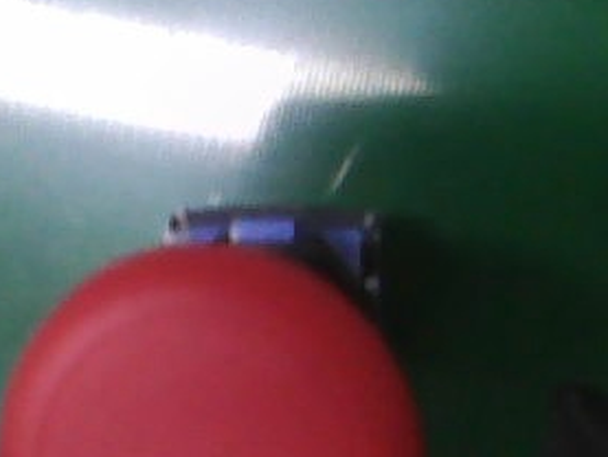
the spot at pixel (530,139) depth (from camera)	16.3 cm
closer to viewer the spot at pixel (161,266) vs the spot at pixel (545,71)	the spot at pixel (161,266)
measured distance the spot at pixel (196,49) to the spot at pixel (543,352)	7.0 cm
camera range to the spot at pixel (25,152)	16.9 cm
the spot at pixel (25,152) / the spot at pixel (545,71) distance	8.1 cm
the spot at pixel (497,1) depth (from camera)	16.2 cm
